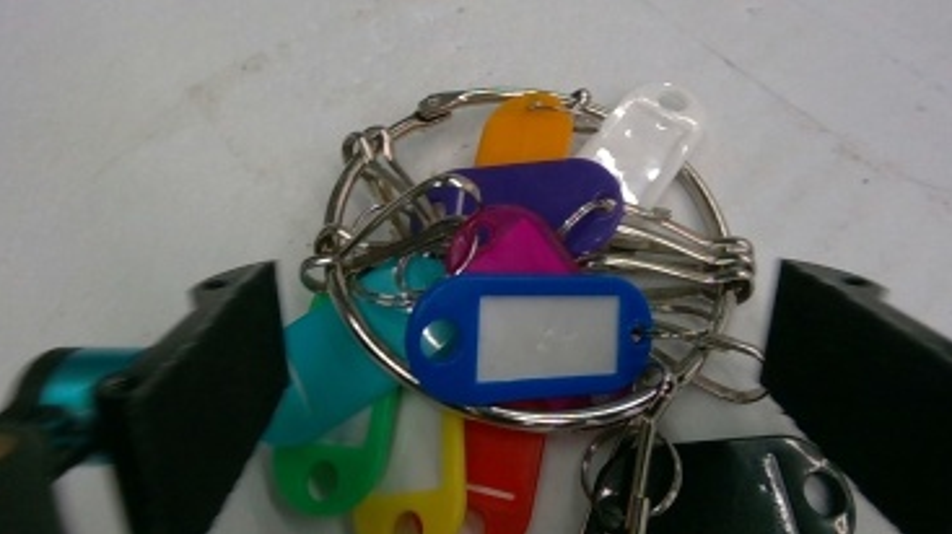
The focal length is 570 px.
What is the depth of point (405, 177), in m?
0.12
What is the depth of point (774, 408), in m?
0.11
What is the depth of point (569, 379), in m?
0.10
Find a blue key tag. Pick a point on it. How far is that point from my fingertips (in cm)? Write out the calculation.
Where the fingertips would meet: pixel (508, 299), depth ≈ 11.2 cm
Blue key tag: pixel (538, 338), depth ≈ 9.7 cm
Ahead = object depth − fingertip depth = 9.7 − 11.2 = -1.5 cm
Right of the fingertips ≈ 0.4 cm
Down from the fingertips ≈ 0.6 cm
Straight-line distance = √(ahead² + right² + down²) = √((-1.5)² + 0.4² + 0.6²) = 1.7 cm
